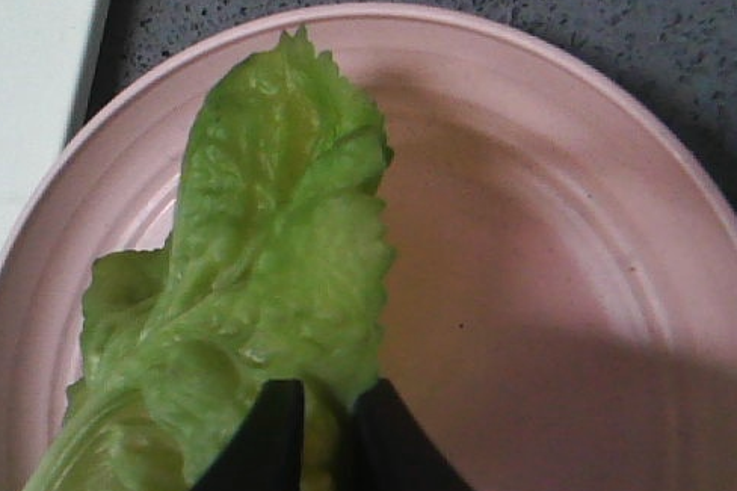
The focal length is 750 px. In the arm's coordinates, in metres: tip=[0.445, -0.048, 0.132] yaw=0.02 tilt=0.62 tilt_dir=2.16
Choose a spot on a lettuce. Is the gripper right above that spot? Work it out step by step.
Lettuce: at (260, 290)
Going straight down, the gripper lands at: (328, 436)
Error right in the picture ≈ -0.015 m
Error up in the picture ≈ 0.023 m
Picture right, in the arm's axes = (cos(yaw), sin(yaw)) = (cos(0.02), sin(0.02)) = (1.000, 0.020)
Picture up, in the arm's axes = (-sin(yaw), cos(yaw)) = (-0.020, 1.000)
Move = error right × picture right + error up × picture up = -0.015 × (1.000, 0.020) + 0.023 × (-0.020, 1.000) = (-0.015, 0.023) m
Target = tip + move = (0.445, -0.048) + (-0.015, 0.023) = (0.430, -0.025) m
Distance to move = √((-0.015)² + 0.023²) = 0.027 m
Lined up (within 0.02 m)? 0.027 ≥ 0.02, so no
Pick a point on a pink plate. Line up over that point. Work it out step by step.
Pink plate: at (586, 343)
Going straight down, the gripper lands at: (328, 436)
Error right in the picture ≈ 0.038 m
Error up in the picture ≈ 0.016 m
Picture right, in the arm's axes = (cos(yaw), sin(yaw)) = (cos(0.02), sin(0.02)) = (1.000, 0.020)
Picture up, in the arm's axes = (-sin(yaw), cos(yaw)) = (-0.020, 1.000)
Move = error right × picture right + error up × picture up = 0.038 × (1.000, 0.020) + 0.016 × (-0.020, 1.000) = (0.038, 0.017) m
Target = tip + move = (0.445, -0.048) + (0.038, 0.017) = (0.483, -0.031) m
Distance to move = √(0.038² + 0.017²) = 0.042 m
Lined up before moving (within 0.02 m)? 0.042 ≥ 0.02, so no
